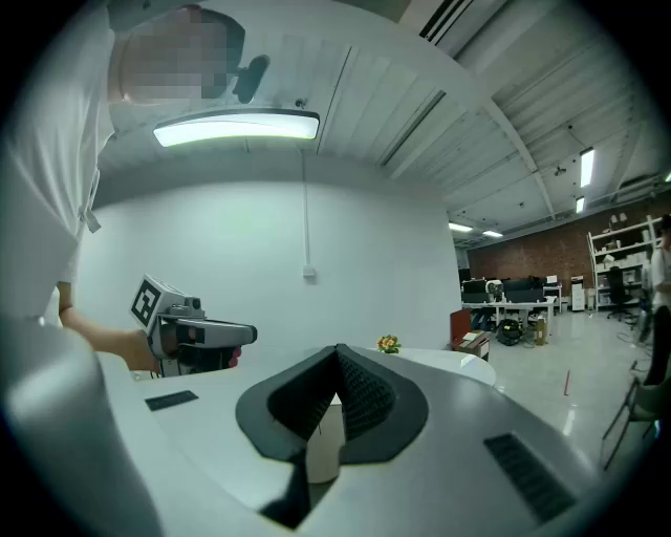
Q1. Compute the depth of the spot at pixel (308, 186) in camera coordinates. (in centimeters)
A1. 135.4

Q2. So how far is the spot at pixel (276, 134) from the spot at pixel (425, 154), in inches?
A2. 64.3

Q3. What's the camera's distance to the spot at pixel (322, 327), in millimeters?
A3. 1219

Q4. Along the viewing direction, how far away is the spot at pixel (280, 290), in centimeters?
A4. 116.5

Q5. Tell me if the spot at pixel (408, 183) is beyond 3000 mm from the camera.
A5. no

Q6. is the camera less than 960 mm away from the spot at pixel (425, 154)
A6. no

